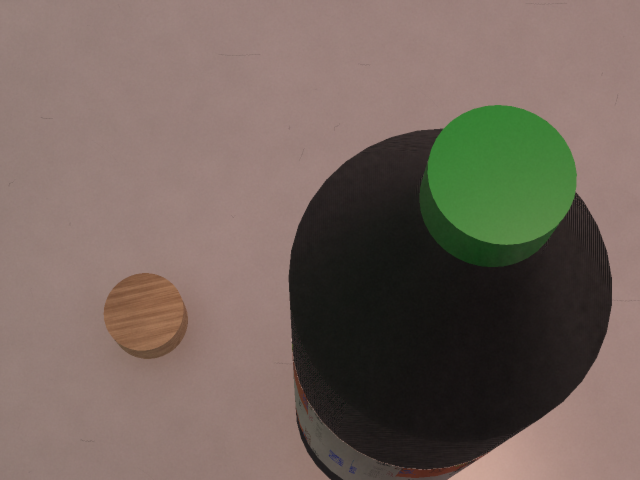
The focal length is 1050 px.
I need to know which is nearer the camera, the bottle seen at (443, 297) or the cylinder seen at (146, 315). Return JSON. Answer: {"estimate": "bottle"}
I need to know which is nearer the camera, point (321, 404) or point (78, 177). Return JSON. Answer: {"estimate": "point (321, 404)"}
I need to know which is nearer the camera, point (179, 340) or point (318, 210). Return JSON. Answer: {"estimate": "point (318, 210)"}
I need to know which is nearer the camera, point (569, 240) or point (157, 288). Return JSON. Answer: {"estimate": "point (569, 240)"}
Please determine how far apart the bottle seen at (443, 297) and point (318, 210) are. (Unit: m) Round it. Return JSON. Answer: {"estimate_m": 0.06}
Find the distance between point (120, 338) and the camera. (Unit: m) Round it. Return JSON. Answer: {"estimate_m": 0.50}
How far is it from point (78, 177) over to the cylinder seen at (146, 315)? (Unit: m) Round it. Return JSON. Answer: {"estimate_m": 0.09}
